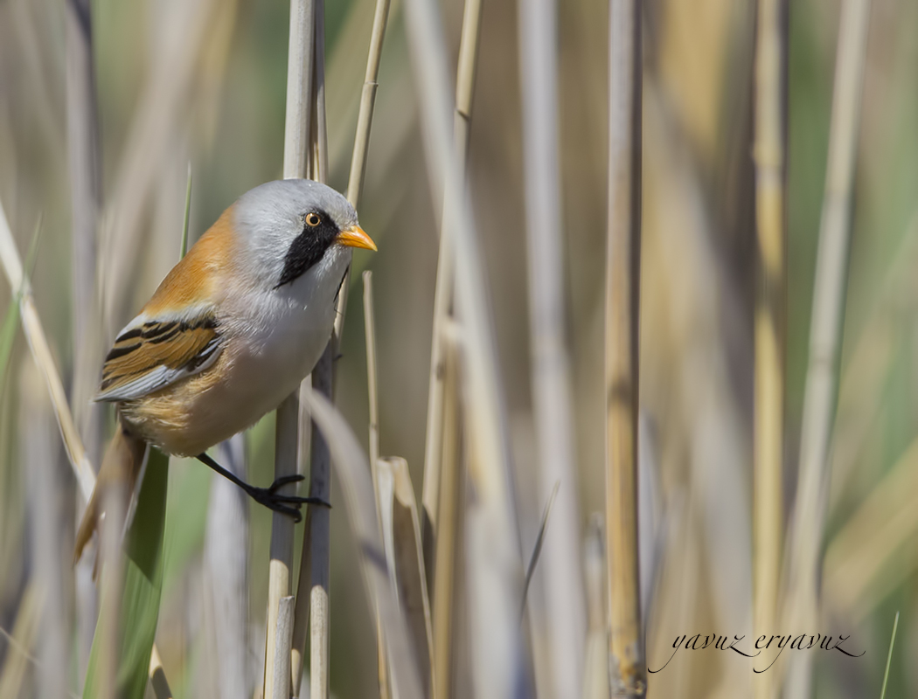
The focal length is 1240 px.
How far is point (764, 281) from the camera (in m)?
0.319
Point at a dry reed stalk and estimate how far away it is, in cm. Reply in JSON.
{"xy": [373, 461], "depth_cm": 32.2}
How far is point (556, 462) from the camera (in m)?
0.327
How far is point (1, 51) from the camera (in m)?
0.434
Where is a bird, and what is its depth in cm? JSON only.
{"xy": [228, 333], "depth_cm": 33.8}
